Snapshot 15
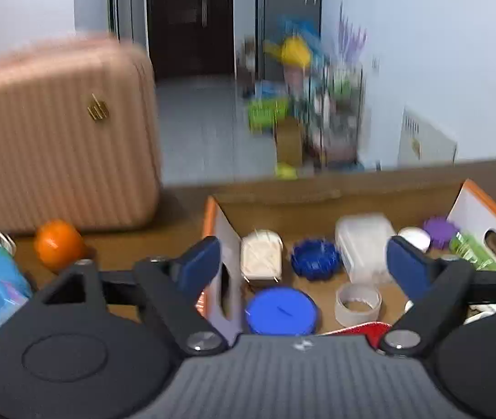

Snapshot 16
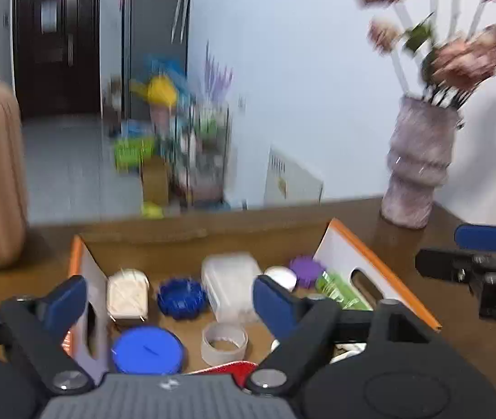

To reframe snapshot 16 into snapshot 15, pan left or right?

left

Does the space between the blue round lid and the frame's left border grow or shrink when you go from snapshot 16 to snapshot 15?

grow

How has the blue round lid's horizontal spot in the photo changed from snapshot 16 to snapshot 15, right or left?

right

